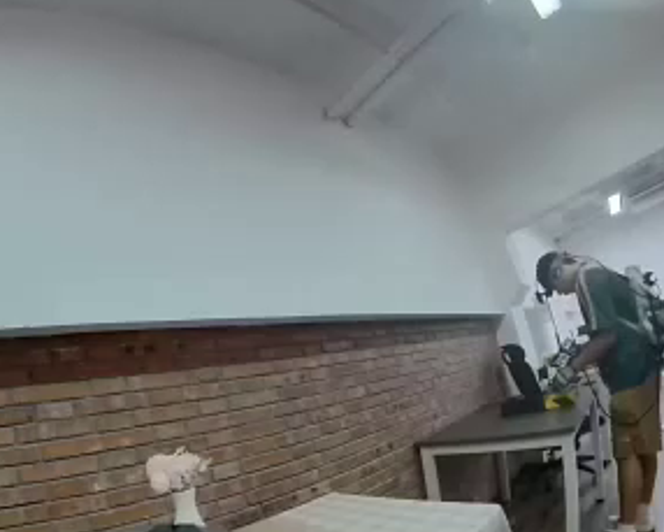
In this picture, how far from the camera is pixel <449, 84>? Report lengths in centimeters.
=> I'd estimate 304.7 cm.
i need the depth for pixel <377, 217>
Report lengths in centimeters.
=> The camera is 225.6 cm from pixel <377, 217>.
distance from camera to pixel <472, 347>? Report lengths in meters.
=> About 2.901 m from the camera.
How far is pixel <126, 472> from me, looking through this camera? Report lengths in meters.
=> I'd estimate 0.804 m.
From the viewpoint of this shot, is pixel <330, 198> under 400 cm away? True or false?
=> True
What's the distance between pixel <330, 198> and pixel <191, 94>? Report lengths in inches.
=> It comes to 34.6 in.
